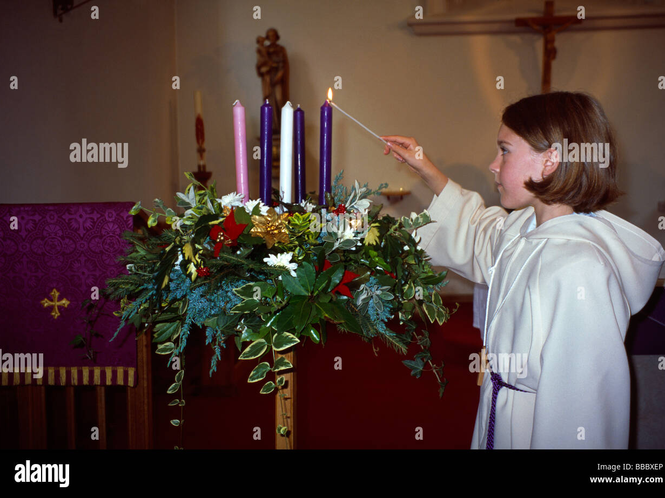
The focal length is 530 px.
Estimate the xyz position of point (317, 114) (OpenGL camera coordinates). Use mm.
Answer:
(-155, 1437, -5631)

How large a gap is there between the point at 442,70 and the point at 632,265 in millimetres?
4609

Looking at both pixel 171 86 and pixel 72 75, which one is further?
pixel 171 86

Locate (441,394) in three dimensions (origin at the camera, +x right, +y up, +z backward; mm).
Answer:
(206, -276, -993)

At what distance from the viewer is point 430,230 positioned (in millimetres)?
1502

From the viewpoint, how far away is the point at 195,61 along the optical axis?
540cm

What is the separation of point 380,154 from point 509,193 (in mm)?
4337

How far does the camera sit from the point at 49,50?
2941mm

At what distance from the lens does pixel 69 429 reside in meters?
1.34

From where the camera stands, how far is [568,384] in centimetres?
98

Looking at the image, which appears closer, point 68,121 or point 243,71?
point 68,121

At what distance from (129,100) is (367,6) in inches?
104

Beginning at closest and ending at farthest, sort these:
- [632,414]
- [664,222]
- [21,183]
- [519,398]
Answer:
[519,398]
[632,414]
[21,183]
[664,222]

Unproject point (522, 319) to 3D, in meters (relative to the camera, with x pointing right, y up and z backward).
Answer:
(0.40, -0.15, -1.12)

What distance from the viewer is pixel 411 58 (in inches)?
210

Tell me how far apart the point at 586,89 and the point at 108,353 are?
5247mm

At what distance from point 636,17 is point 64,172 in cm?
517

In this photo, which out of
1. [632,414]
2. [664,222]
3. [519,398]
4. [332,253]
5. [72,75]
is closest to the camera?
[332,253]

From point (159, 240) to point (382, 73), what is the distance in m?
4.81

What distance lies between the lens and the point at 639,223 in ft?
17.3

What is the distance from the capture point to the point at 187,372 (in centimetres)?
304

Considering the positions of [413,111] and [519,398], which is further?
[413,111]
